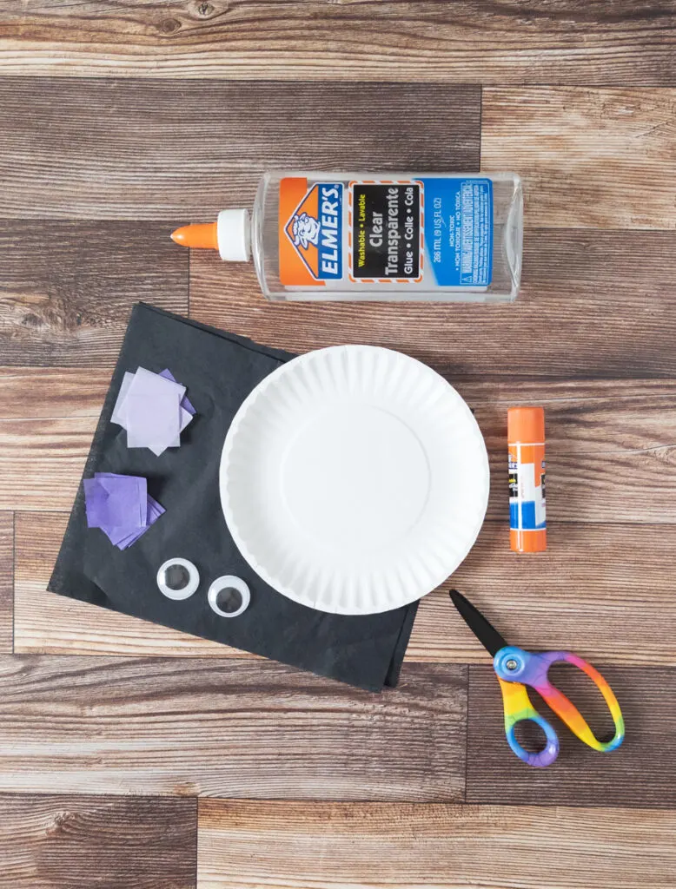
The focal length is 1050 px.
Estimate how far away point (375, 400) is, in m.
0.610
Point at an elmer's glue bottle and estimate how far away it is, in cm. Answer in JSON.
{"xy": [377, 235], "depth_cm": 57.4}
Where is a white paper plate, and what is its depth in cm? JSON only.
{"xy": [354, 479], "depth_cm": 60.8}
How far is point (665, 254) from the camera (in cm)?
61.3
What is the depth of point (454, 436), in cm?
60.4
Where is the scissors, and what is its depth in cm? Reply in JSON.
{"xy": [537, 678], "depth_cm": 59.6}
